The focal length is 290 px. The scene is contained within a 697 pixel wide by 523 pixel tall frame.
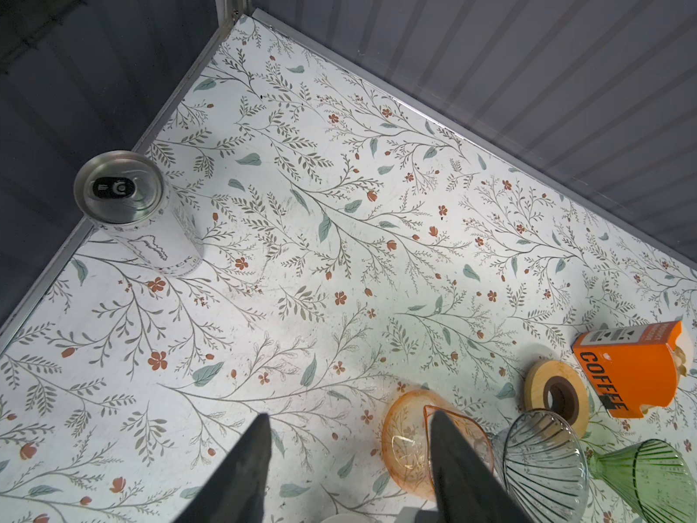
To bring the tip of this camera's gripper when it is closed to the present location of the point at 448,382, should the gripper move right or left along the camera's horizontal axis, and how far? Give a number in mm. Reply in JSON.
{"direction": "right", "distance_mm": 132}

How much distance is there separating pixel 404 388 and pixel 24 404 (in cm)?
38.5

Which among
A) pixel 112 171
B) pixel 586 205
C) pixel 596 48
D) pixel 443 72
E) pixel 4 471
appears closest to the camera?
pixel 112 171

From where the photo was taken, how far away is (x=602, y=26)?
363 millimetres

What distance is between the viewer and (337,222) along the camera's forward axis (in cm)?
40.5

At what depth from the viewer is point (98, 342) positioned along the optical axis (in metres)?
0.299

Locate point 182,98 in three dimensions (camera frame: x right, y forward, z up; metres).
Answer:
(-0.221, 0.391, 0.202)

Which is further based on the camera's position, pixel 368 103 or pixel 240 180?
pixel 368 103

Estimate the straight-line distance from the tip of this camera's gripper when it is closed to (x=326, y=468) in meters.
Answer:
0.283

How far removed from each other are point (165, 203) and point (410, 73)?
1.483 ft

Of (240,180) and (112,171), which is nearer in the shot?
(112,171)

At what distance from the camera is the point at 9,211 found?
27.2 centimetres

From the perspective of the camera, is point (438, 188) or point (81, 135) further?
point (438, 188)

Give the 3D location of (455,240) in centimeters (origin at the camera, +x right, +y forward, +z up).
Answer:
(16.4, 45.1, 3.0)

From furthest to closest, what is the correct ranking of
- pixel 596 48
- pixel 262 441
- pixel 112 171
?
1. pixel 596 48
2. pixel 112 171
3. pixel 262 441

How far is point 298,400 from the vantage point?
335 mm

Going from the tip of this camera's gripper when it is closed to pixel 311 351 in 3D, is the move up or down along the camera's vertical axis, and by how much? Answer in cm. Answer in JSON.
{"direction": "down", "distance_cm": 4.9}

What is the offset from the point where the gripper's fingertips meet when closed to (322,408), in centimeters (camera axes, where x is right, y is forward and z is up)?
(-2.9, 24.5, -10.8)

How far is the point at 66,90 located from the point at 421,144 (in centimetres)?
43.8

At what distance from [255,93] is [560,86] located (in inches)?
17.70

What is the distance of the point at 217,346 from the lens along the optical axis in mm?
327

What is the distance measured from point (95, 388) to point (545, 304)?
0.592 meters

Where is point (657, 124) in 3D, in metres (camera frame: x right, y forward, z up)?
(0.458, 0.433, 0.189)

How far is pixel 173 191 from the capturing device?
0.753 feet

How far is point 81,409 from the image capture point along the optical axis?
0.282 m

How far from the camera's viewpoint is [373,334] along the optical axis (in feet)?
1.239

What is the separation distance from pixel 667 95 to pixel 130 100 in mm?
705
